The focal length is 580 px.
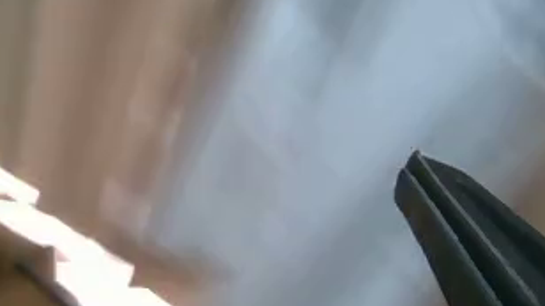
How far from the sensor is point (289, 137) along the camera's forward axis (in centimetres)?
51.4

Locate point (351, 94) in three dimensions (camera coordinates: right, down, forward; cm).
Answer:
(5.6, -4.2, 45.1)

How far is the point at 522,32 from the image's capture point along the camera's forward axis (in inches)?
15.28

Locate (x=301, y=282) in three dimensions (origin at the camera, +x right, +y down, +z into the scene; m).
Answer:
(0.024, 0.111, 0.499)

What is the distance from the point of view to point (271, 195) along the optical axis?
0.53 m

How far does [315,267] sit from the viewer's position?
48.8 cm

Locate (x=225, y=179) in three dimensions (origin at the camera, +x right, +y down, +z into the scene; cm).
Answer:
(-5.0, 2.9, 61.7)

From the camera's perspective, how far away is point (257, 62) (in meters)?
0.58

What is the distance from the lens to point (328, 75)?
47.2 cm

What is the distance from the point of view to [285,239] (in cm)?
50.8

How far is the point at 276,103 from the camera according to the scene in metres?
0.54

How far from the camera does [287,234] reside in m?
0.51
